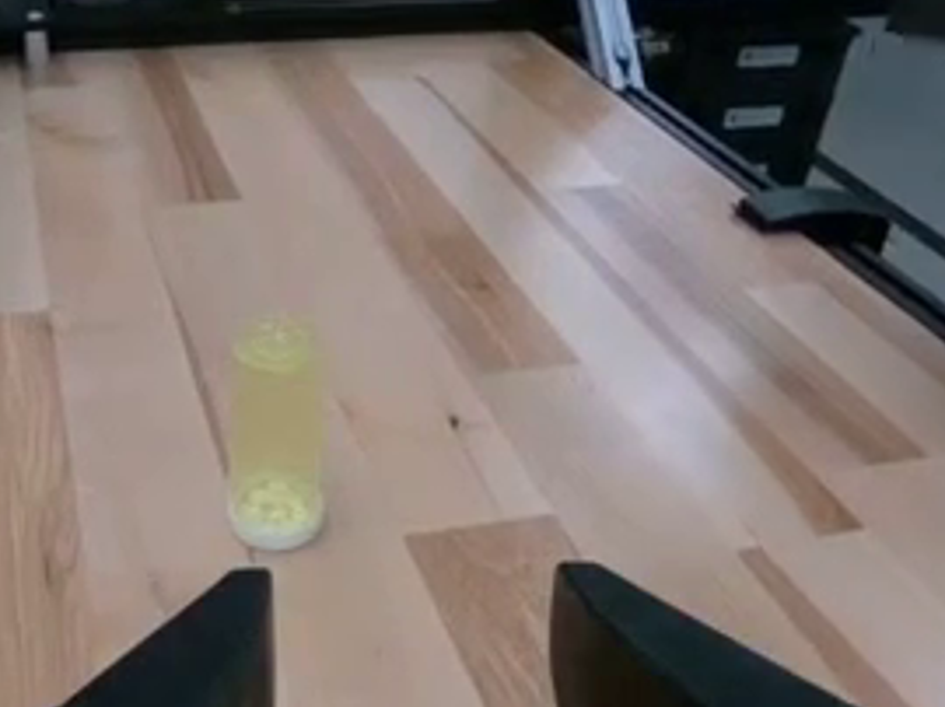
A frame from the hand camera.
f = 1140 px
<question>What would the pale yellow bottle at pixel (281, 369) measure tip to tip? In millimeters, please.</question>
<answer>64</answer>
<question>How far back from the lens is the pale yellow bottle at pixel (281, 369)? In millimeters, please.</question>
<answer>280</answer>
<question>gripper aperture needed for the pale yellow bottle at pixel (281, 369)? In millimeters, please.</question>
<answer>25</answer>
